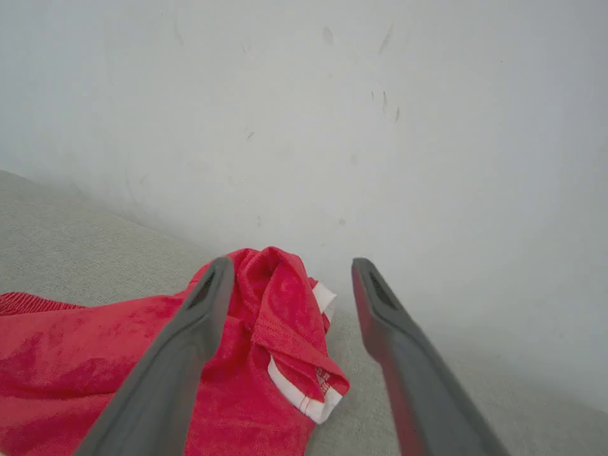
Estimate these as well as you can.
i need the depth for the spot at (357, 162) Answer: approximately 39.1 cm
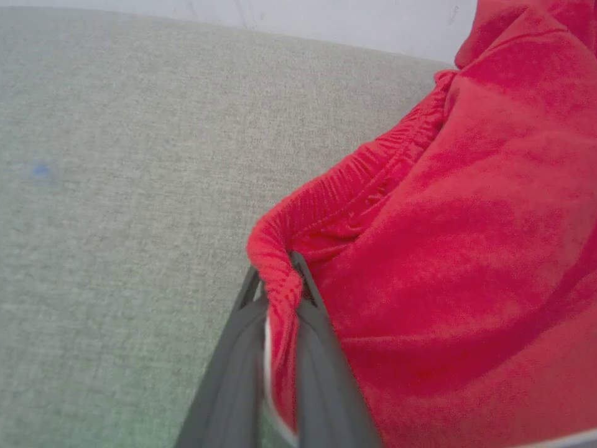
i need the depth for the elastic waistband at (365, 168) Answer: approximately 13.3 cm
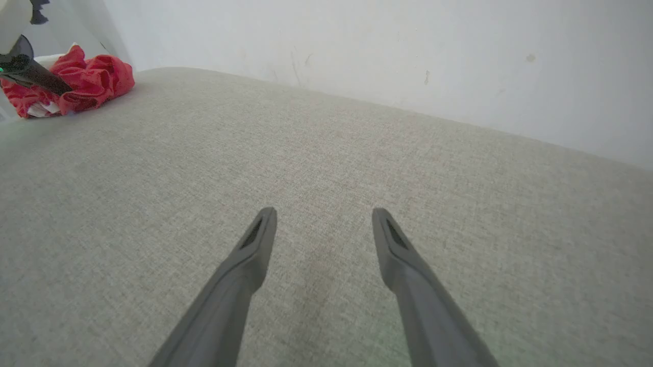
i need the depth for the spot at (305, 285) Answer: approximately 11.3 cm
